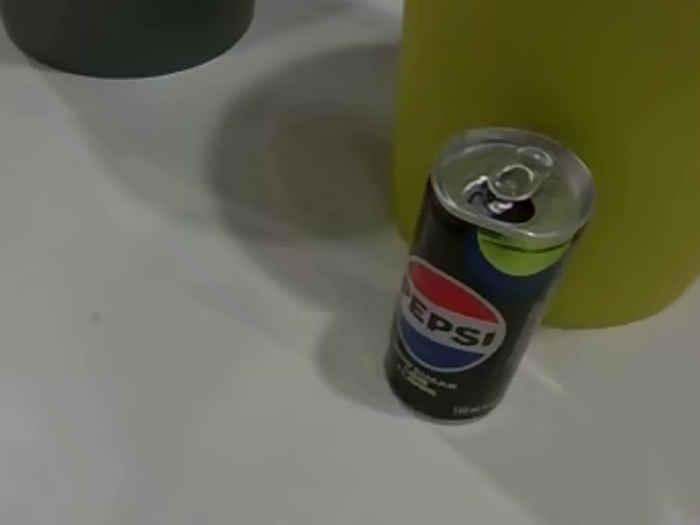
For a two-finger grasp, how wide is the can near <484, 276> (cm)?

My estimate is 4.8 centimeters.

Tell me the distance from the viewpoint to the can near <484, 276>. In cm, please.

25.2 centimeters, roughly.

